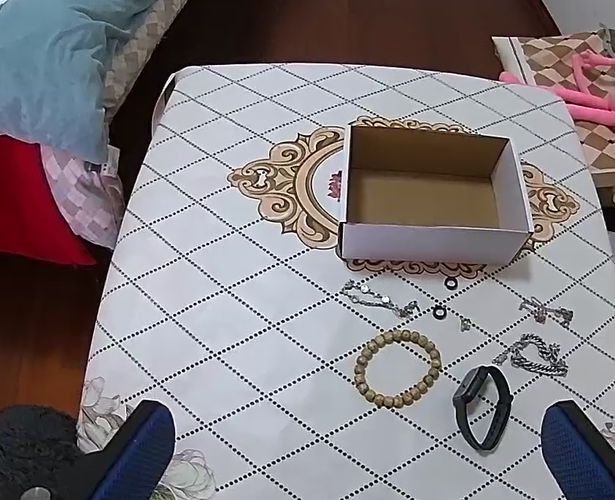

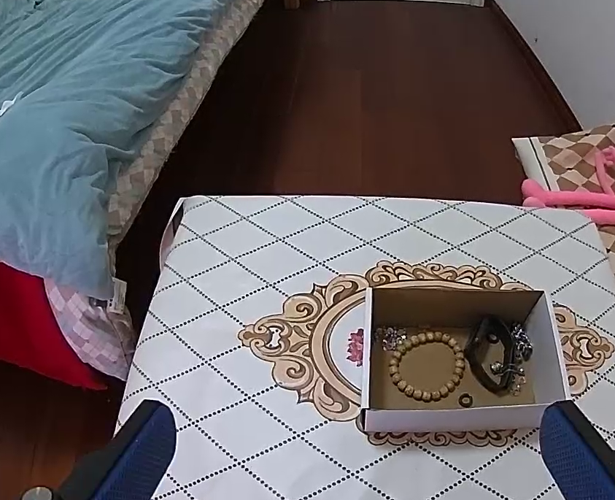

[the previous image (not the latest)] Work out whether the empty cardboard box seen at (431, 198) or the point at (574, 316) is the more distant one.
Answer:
The empty cardboard box seen at (431, 198).
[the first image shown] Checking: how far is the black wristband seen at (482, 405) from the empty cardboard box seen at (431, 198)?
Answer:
22.9 cm.
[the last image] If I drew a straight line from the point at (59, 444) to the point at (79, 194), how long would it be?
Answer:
64.5 cm.
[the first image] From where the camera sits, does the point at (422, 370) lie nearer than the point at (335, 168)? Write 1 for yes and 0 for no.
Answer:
1
